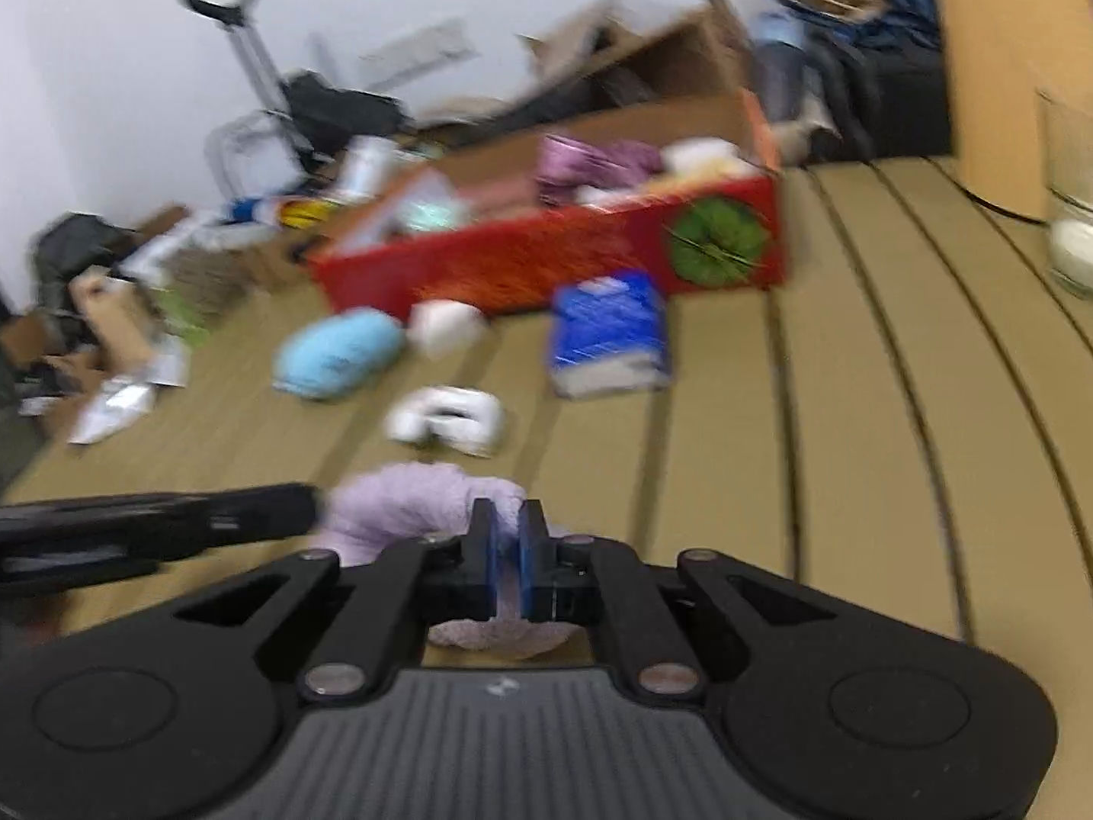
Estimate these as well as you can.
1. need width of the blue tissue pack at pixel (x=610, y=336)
2.3 inches
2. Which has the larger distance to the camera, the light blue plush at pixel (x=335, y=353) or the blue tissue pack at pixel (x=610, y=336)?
the light blue plush
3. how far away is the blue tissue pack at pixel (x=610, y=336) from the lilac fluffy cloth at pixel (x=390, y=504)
5.7 inches
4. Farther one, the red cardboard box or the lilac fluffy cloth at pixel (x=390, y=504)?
the red cardboard box
